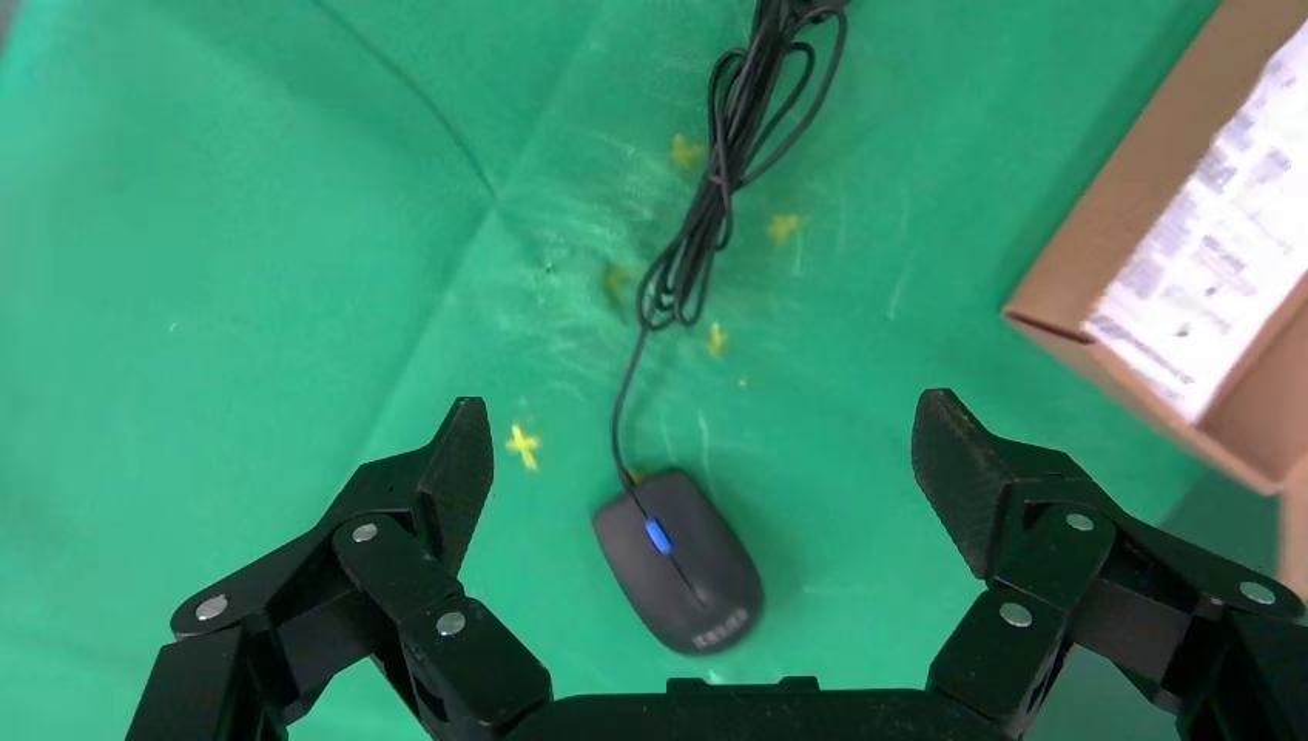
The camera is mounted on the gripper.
Estimate depth: the black mouse. Answer in centimeters.

32.2 centimetres

Ignore everything else; how wide is the black mouse in centimeters?

6.0 centimetres

